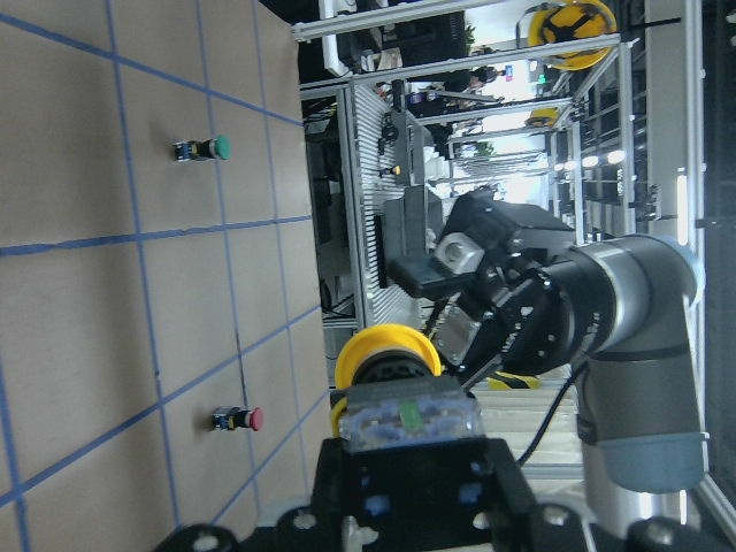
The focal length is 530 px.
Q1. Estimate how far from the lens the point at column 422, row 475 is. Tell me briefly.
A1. Approximately 12.6 cm.

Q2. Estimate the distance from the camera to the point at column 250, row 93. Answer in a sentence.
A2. The camera is 111.1 cm from the point at column 250, row 93.

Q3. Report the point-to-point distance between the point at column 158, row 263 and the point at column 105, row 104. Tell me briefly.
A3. ~22.6 cm

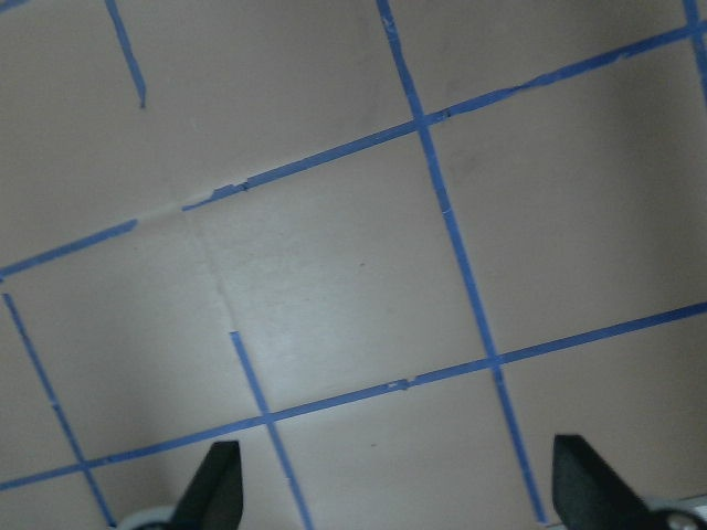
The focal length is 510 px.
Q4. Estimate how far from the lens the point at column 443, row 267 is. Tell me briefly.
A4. Approximately 49.5 cm.

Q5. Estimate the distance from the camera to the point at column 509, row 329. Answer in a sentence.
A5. The camera is 49.9 cm from the point at column 509, row 329.

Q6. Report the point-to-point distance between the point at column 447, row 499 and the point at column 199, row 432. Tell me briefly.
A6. ~28.0 cm

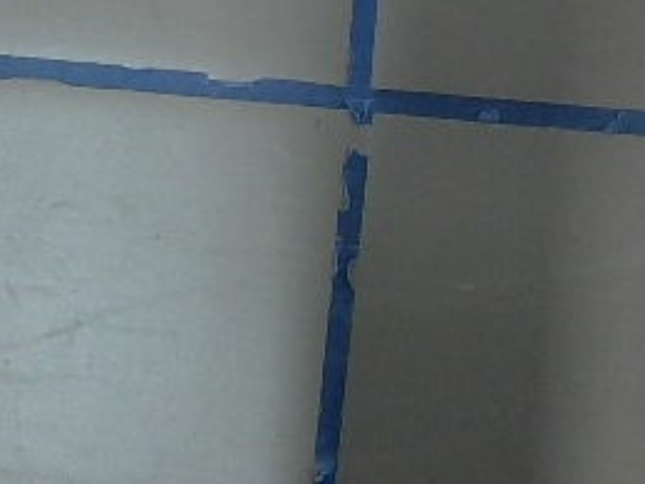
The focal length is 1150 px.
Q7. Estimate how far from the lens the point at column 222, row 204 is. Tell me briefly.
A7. Approximately 47.8 cm.

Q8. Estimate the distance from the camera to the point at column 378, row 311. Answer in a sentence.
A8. The camera is 49.0 cm from the point at column 378, row 311.

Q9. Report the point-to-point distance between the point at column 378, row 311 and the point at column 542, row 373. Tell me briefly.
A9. ~7.3 cm

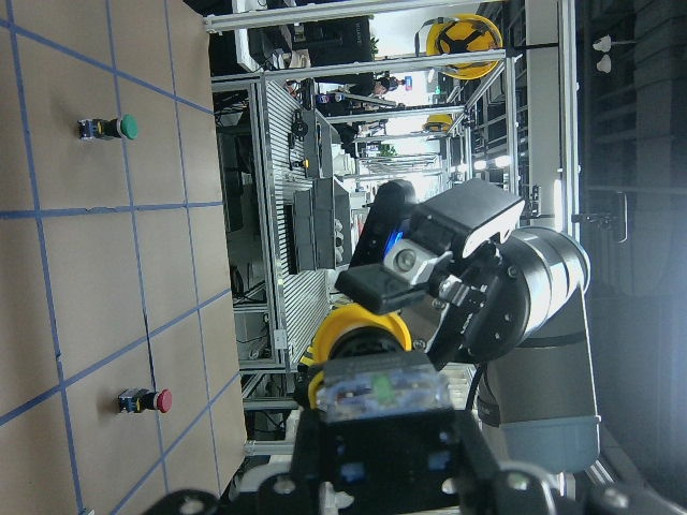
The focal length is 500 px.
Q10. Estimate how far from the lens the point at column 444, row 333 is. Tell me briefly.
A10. Approximately 25.2 cm.

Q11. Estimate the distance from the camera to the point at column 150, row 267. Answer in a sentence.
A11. The camera is 96.1 cm from the point at column 150, row 267.

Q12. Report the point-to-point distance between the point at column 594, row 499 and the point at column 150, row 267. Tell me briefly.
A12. ~96.0 cm

